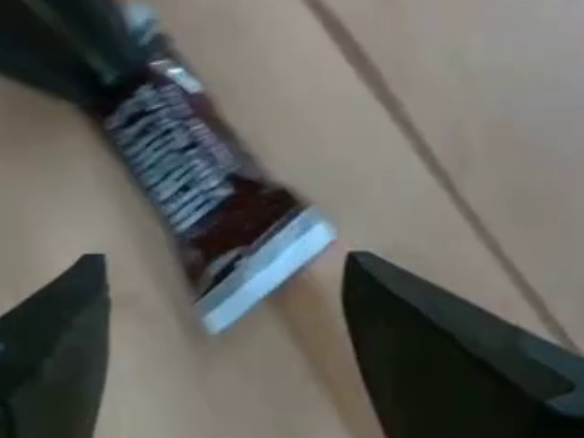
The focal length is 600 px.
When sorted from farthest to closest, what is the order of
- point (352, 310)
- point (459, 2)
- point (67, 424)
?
point (459, 2)
point (352, 310)
point (67, 424)

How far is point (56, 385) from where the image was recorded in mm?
70

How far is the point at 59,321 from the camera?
7.4 centimetres

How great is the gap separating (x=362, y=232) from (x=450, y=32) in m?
0.045

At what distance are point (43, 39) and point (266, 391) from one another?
3.78 inches

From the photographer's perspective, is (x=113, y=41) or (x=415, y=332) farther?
(x=113, y=41)

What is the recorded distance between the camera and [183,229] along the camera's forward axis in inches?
5.15

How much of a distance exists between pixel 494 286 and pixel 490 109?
35 millimetres

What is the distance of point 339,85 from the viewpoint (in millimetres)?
133

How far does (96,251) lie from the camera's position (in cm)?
14.3

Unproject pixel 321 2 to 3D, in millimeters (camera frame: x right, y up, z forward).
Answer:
(6, 49, 135)

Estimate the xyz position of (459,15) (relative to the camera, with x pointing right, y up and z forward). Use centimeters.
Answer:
(3.4, 4.2, 12.9)

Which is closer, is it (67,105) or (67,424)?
(67,424)

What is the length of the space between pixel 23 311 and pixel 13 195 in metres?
0.084

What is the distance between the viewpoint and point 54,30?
13.6 cm

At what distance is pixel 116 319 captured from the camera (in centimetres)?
14.1

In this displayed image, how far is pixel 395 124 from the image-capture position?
5.14 inches

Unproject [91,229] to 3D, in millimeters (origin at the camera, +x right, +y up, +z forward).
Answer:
(-50, -3, 144)

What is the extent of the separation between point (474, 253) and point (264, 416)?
0.055m

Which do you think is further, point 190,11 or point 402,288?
point 190,11

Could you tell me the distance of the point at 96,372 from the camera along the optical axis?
0.090 m

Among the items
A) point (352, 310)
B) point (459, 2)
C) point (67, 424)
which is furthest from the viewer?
point (459, 2)

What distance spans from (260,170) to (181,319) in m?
0.039
